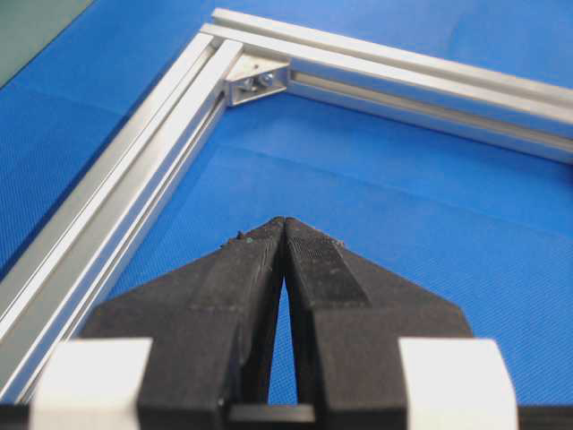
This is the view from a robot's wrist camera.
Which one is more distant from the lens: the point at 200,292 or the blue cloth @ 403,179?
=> blue cloth @ 403,179
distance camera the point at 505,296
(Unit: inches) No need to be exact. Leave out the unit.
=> 10
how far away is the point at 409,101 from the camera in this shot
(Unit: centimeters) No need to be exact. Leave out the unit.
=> 33
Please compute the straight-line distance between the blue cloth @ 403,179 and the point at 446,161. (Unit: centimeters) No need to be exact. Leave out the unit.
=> 3
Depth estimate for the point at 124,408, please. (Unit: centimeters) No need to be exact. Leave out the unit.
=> 6
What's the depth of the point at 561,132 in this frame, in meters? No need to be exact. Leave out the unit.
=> 0.31
